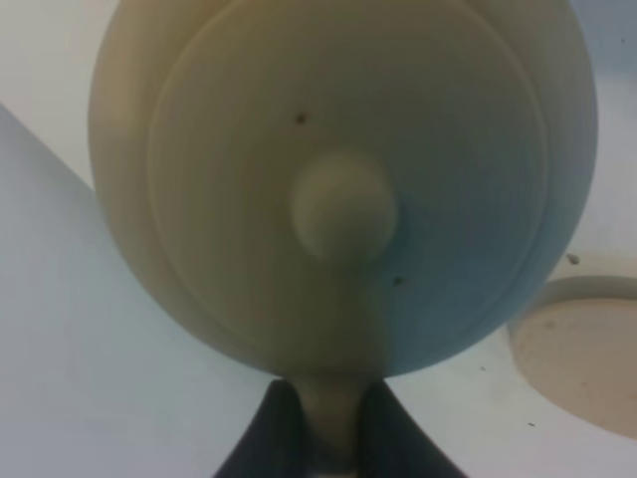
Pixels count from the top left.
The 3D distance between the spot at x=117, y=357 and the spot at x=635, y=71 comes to 32.3 cm.
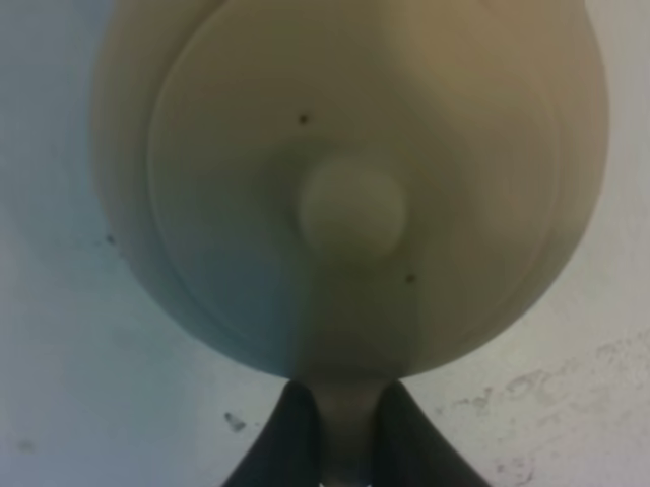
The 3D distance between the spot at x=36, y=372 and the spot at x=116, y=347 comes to 3.1 cm.
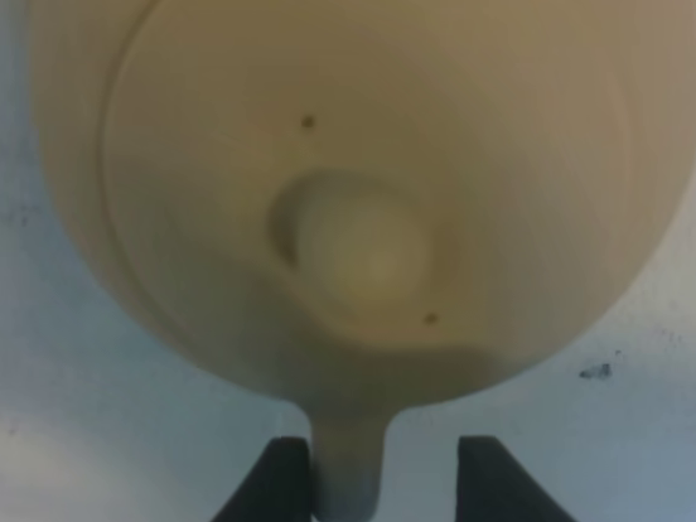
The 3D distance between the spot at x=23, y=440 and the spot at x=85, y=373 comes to 3.3 cm.
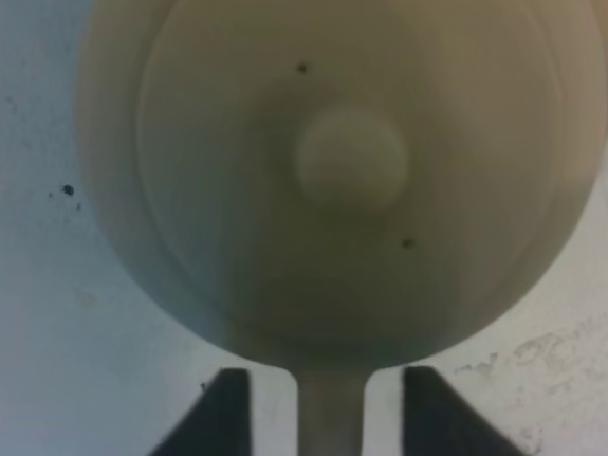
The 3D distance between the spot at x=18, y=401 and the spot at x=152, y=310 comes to 6.0 cm.
